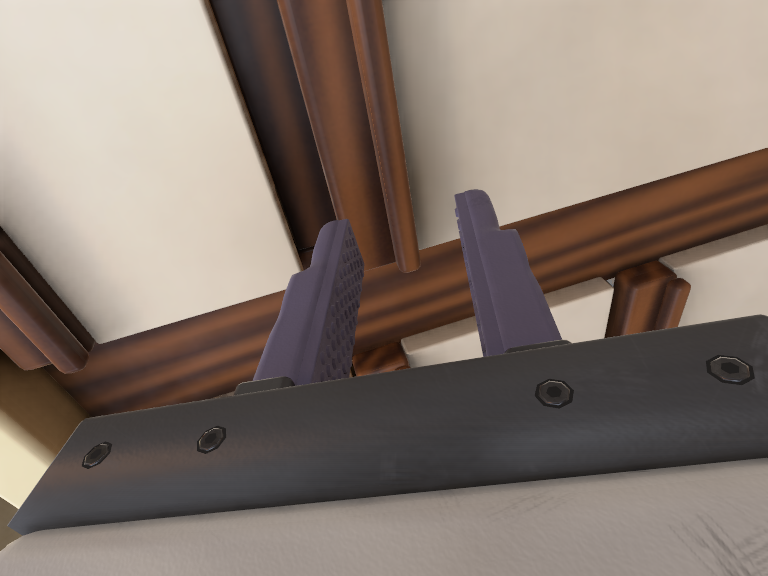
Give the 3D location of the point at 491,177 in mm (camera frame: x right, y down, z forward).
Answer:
(55, -57, 224)

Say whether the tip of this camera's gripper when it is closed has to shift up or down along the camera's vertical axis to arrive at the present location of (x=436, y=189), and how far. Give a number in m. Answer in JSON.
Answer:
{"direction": "up", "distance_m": 0.030}

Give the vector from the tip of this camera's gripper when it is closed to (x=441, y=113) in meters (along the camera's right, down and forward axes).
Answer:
(0.018, -0.059, 0.047)

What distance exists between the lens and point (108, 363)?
0.829 ft

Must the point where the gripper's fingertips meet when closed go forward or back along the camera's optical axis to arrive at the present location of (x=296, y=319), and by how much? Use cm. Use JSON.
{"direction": "back", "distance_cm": 4.3}

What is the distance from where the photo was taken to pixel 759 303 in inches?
13.91

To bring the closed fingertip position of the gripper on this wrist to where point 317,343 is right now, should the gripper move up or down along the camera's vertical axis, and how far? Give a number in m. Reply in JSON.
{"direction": "down", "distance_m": 0.032}

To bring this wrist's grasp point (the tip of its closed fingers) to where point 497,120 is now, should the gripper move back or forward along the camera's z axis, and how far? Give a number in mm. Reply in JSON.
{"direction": "forward", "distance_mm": 56}

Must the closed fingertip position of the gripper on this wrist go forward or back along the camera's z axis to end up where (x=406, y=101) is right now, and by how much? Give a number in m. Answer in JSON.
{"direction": "forward", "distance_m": 0.040}

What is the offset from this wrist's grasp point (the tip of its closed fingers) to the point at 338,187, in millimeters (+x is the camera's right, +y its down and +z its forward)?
(-29, -26, 49)

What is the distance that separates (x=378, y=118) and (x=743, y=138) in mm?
222

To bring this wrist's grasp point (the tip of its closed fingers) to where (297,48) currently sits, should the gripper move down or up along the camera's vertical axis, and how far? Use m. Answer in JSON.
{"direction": "up", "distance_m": 0.071}

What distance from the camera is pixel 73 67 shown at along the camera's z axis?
15.6 cm

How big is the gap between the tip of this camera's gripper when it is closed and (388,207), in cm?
5.4

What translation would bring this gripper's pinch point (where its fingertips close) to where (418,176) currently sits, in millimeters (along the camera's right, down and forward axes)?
(9, -35, 63)

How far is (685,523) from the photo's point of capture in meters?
0.042

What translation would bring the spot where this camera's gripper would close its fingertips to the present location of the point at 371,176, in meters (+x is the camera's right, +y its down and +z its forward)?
(-0.014, -0.032, 0.050)

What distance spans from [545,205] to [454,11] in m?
0.112

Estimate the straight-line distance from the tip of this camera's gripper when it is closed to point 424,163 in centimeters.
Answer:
7.3

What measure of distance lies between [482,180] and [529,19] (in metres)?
0.071
